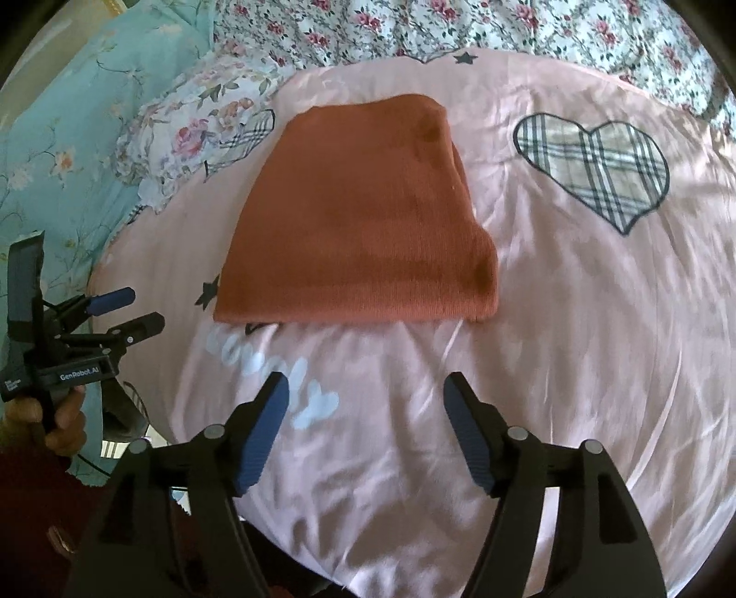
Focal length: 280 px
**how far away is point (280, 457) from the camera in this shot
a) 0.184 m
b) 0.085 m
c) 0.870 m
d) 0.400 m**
a

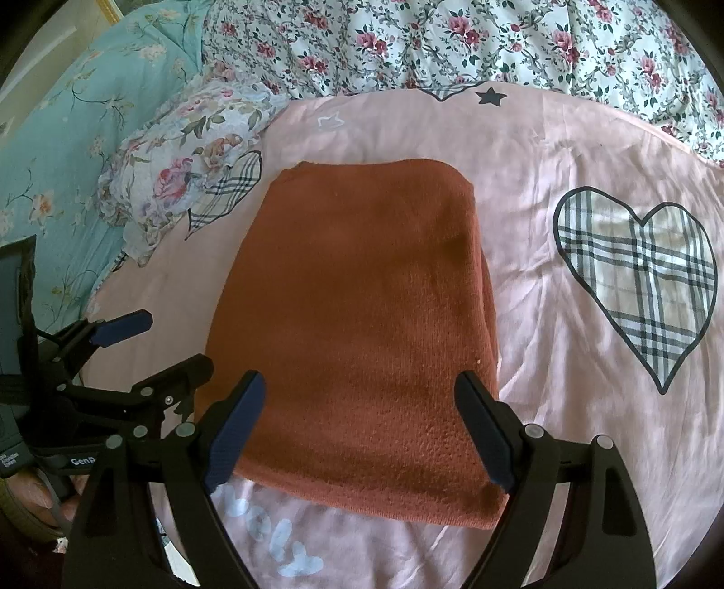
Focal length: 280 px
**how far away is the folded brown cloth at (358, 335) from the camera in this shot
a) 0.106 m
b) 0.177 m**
b

